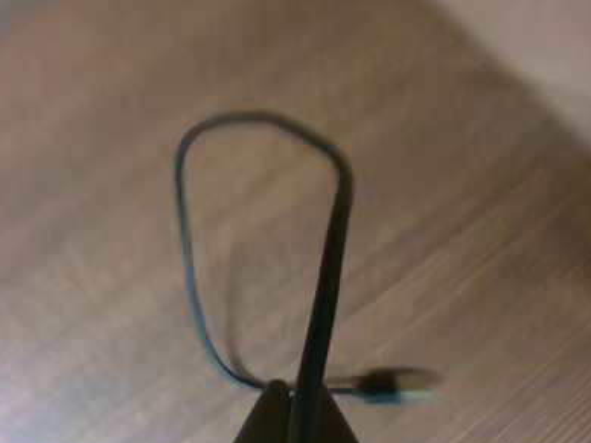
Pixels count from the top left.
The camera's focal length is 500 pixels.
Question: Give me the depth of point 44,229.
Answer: I'd say 0.252 m.

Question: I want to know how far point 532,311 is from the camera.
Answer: Somewhere near 0.226 m.

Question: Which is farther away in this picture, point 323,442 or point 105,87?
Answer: Point 105,87, by depth.

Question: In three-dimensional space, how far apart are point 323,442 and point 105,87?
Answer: Best guess: 0.249 m.

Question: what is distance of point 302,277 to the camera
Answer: That's 0.237 m.

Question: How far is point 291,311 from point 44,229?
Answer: They're about 0.133 m apart.

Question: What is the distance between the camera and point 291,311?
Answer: 0.234 m from the camera.

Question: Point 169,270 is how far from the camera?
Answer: I'd say 0.243 m.

